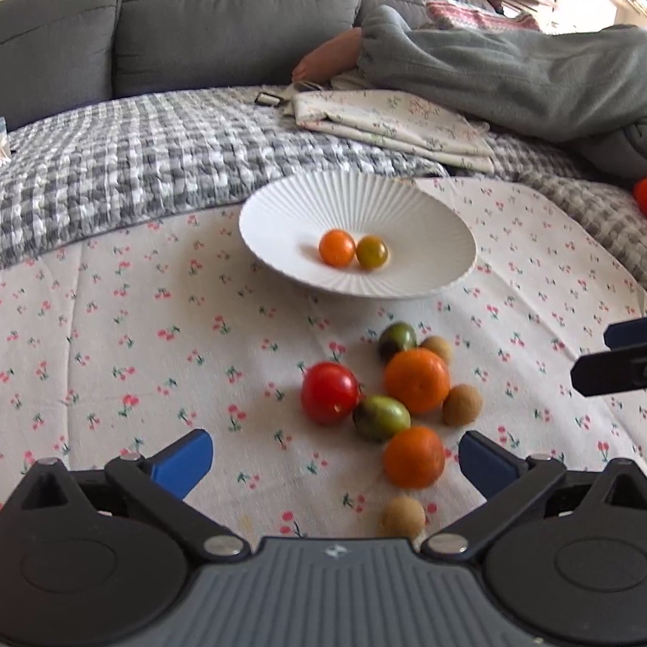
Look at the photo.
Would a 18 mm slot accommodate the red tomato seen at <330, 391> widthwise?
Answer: No.
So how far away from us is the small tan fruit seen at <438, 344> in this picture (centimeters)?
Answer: 26.3 cm.
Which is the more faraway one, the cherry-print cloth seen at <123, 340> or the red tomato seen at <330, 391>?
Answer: The cherry-print cloth.
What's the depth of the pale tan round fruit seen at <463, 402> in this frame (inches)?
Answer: 9.3 in.
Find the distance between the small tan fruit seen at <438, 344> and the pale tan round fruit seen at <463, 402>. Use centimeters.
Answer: 4.8 cm.
